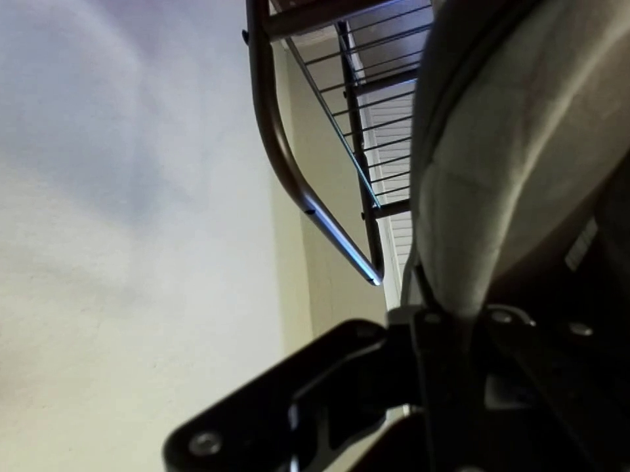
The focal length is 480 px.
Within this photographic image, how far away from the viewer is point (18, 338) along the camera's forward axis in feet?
1.57

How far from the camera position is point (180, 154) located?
0.83m

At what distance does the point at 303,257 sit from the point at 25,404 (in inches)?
35.93

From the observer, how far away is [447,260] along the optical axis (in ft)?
0.42

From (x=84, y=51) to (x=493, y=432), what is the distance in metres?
0.72

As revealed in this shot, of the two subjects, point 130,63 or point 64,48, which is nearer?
point 64,48

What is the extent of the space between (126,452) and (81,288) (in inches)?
7.52

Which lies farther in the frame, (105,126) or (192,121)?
(192,121)

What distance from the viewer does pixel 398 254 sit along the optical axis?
164.9 centimetres

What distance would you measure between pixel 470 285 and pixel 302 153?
1.35 metres

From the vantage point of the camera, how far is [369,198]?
1.749 feet

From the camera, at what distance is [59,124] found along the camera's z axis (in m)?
0.59

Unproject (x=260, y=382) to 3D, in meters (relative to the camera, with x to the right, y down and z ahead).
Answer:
(-0.011, 0.031, 0.102)

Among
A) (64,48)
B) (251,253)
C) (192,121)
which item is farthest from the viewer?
(251,253)

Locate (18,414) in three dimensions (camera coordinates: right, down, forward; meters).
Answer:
(-0.267, 0.162, 0.459)

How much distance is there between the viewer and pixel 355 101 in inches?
23.79

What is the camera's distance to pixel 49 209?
0.55 metres

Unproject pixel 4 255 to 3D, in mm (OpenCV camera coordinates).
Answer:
(-293, 18, 484)

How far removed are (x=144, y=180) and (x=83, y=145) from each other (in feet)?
0.37

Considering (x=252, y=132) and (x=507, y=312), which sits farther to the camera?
(x=252, y=132)

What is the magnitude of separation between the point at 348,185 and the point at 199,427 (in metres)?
1.28

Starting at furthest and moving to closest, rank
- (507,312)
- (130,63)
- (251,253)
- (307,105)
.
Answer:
1. (307,105)
2. (251,253)
3. (130,63)
4. (507,312)

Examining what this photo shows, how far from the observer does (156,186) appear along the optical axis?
29.19 inches
